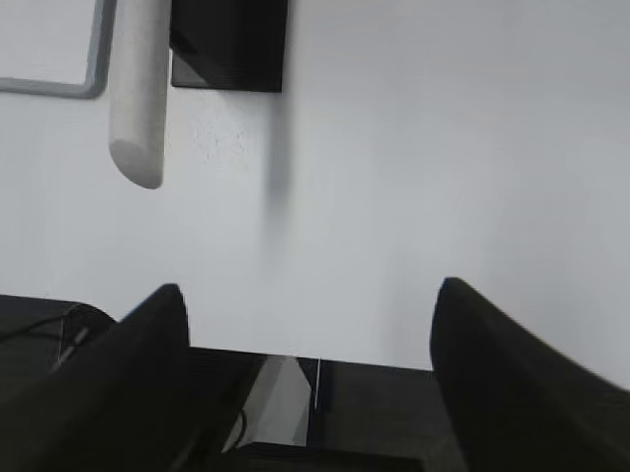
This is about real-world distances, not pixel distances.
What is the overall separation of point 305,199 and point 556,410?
0.282 meters

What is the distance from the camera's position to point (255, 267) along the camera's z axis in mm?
348

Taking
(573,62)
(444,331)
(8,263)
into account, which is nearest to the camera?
(444,331)

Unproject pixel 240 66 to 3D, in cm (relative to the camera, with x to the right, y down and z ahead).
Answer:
(-5.2, -11.8, 33.5)

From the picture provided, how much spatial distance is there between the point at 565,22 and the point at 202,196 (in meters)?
0.277

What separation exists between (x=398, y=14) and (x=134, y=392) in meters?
0.317

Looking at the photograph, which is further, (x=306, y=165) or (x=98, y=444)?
(x=306, y=165)

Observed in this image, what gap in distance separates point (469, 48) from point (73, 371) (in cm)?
32.5

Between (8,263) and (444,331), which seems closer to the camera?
(444,331)

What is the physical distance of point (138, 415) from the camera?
9.2cm

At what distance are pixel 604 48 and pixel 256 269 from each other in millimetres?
281

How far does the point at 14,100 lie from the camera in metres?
0.356

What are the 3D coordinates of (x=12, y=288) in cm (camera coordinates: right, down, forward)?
(-22.2, 3.9, 36.2)

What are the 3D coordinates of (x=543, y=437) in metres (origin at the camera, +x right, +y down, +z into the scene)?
(0.032, 0.029, 0.070)

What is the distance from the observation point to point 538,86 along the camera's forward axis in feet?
1.075

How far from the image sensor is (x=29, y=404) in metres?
0.072

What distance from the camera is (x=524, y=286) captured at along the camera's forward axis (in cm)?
33.5

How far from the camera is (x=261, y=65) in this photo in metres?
0.337

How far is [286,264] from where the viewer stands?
346 mm

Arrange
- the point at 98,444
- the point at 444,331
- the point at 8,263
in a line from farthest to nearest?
the point at 8,263 > the point at 444,331 > the point at 98,444

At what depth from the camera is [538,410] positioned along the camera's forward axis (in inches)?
2.83

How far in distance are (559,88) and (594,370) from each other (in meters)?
0.193

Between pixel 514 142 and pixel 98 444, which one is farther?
pixel 514 142
